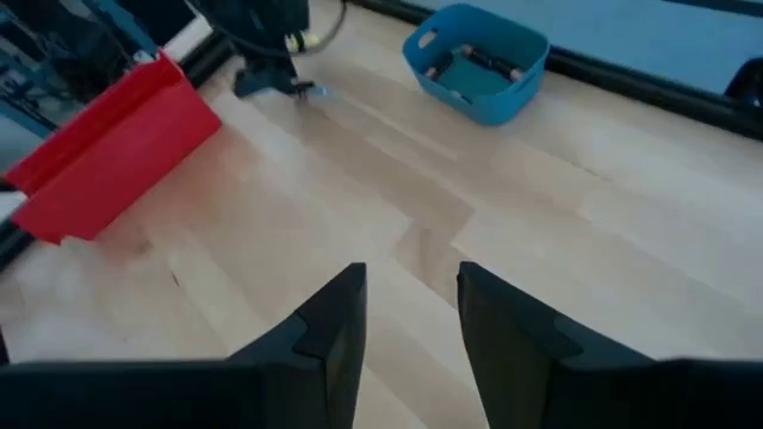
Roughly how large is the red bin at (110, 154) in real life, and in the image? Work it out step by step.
Physical size ≈ 27.6 cm
Edges: (22, 228), (191, 86)
Apparent size = sqrt((191 - 22)^2 + (228 - 86)^2) = 221 px
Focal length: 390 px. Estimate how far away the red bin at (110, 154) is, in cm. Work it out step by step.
Distance from the camera = focal length * physical size / apparent size = 390 * 27.6 / 221 = 48.7 cm
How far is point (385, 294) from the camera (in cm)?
38.8
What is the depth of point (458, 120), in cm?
45.8
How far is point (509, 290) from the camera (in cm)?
8.4
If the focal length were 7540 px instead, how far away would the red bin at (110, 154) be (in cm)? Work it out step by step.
Distance from the camera = focal length * physical size / apparent size = 7540 * 27.6 / 221 = 941.6 cm
